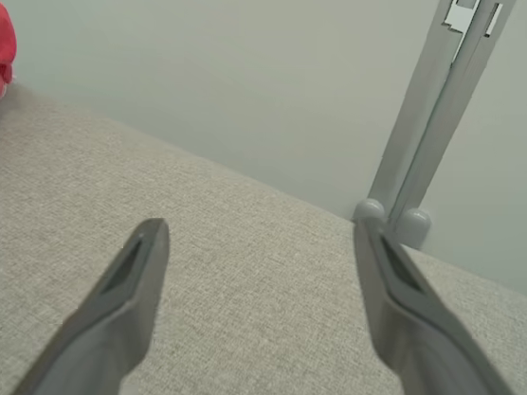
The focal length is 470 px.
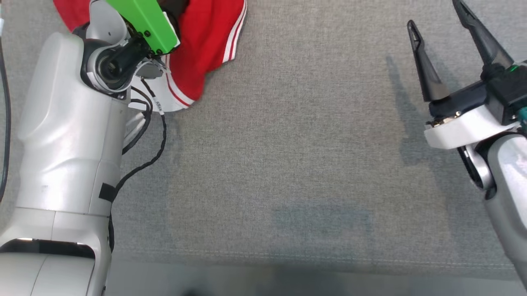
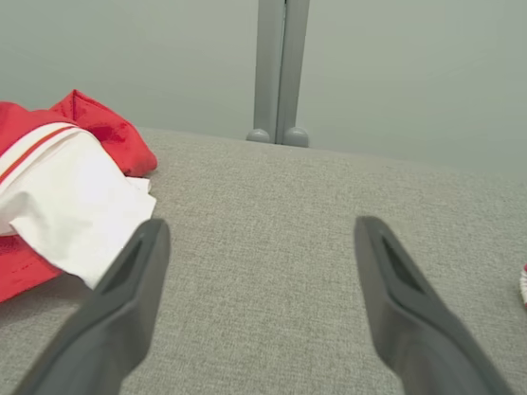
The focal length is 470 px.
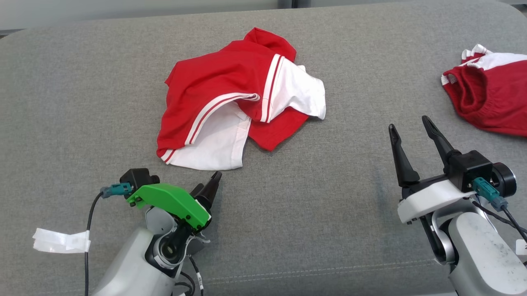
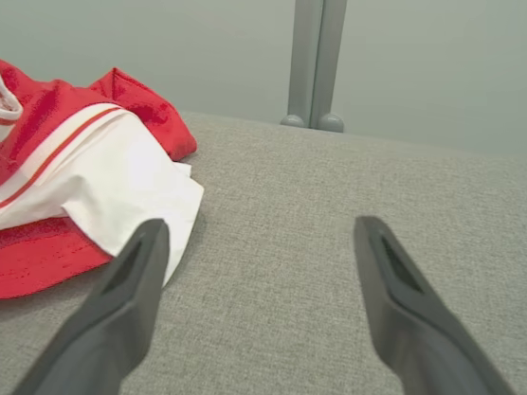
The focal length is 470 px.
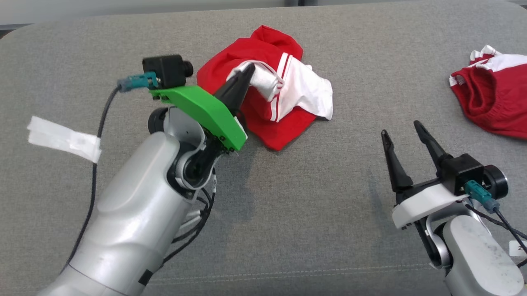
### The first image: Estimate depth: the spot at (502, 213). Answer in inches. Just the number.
21.9

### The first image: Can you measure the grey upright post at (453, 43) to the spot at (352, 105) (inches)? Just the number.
5.1

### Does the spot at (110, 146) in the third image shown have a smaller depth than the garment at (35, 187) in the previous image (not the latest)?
Nope

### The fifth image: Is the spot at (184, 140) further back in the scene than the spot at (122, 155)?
Yep

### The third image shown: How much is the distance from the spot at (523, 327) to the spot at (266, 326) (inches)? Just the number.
5.3

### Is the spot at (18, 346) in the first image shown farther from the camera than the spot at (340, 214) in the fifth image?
Nope

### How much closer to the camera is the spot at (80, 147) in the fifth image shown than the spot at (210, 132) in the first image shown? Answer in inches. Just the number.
17.0

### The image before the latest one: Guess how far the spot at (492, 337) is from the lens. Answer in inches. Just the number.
8.7

